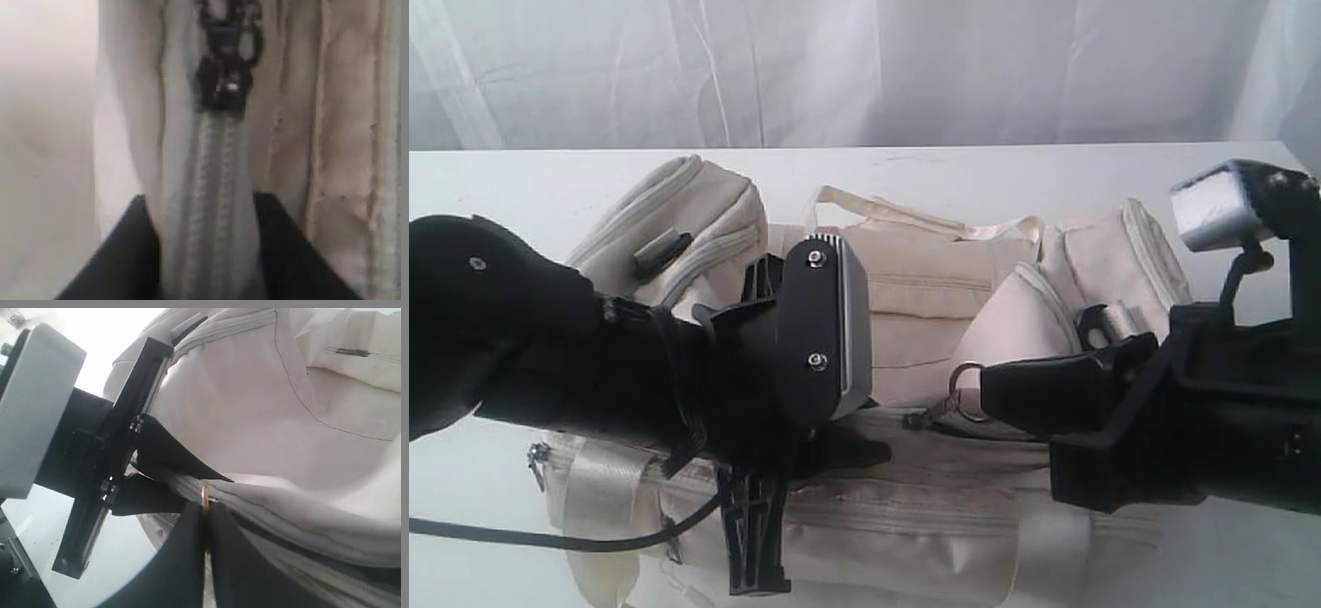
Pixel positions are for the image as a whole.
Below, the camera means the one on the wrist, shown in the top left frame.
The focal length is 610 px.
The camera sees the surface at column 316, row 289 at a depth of 0.085 metres.
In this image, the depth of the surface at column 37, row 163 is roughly 0.263 metres.
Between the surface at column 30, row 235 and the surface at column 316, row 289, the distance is 0.195 metres.
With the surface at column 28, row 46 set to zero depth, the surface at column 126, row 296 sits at -0.111 metres.
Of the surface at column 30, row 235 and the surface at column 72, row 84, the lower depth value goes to the surface at column 72, row 84.
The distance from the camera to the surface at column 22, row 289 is 0.253 metres.
